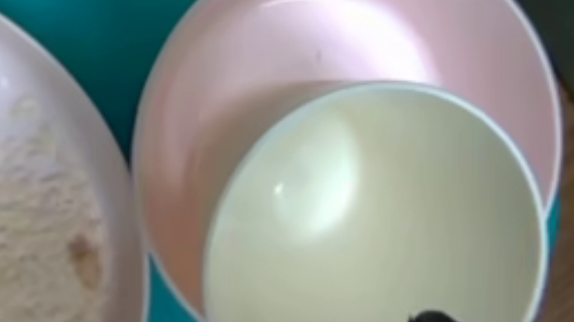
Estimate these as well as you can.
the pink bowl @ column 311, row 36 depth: 0.22 m.
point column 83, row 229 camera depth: 0.22 m.
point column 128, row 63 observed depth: 0.22 m.
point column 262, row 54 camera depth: 0.22 m.
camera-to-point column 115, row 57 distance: 0.22 m.
